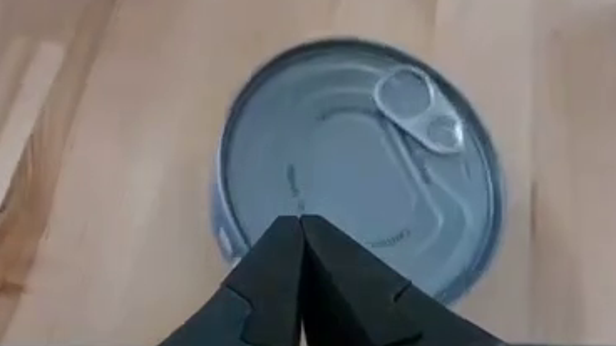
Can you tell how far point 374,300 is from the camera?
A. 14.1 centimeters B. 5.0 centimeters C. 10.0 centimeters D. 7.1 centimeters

D

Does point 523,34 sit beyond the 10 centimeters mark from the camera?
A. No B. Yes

B

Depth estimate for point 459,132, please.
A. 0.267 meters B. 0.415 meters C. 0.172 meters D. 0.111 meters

C

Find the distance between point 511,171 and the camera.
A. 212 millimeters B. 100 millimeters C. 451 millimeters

A

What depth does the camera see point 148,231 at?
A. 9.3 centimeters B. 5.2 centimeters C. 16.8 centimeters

C

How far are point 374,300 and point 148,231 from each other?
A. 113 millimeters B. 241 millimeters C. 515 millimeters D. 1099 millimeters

A

